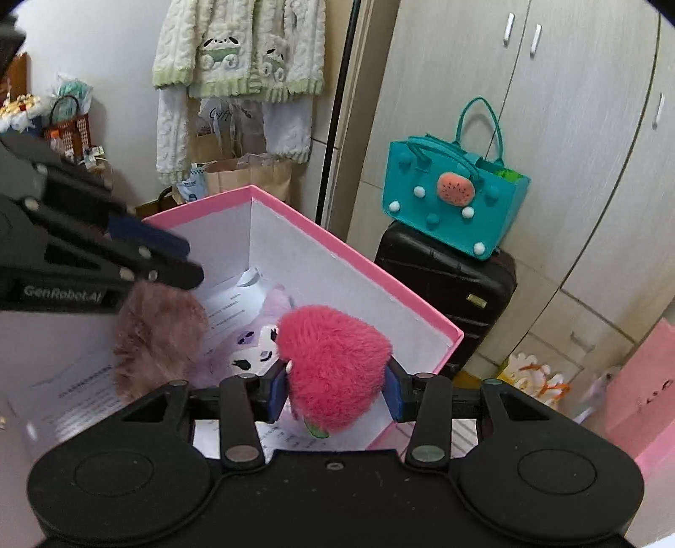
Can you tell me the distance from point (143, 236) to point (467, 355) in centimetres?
79.5

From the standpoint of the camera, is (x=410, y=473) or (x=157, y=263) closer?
(x=410, y=473)

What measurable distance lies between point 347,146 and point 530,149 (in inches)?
25.88

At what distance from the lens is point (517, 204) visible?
2.078 feet

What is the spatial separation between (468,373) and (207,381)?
3.463 ft

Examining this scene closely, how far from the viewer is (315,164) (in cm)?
118.7

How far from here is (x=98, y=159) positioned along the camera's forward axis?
84.3cm

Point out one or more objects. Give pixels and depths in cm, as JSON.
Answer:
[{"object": "pink box", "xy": [422, 312], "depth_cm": 18.4}, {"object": "fluffy red plush", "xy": [333, 362], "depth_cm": 12.4}, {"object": "brown furry plush", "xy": [157, 337], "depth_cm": 19.7}, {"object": "lilac plush", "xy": [257, 350], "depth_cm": 22.1}, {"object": "teal handbag", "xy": [454, 197], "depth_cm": 60.8}, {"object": "black suitcase", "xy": [446, 287], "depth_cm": 70.6}]

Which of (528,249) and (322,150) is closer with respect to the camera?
(528,249)

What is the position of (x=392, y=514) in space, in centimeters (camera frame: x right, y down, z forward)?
(0.9, 3.5, 4.0)

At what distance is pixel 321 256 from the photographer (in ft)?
0.735

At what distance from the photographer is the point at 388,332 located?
20.4 centimetres

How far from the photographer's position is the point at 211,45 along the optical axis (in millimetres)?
623

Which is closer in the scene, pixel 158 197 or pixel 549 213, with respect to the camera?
pixel 549 213

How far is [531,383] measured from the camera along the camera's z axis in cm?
80.8

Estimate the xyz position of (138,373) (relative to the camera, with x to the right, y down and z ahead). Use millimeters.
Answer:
(-136, 55, 183)

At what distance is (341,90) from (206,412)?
0.737 metres

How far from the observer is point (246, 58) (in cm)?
70.2
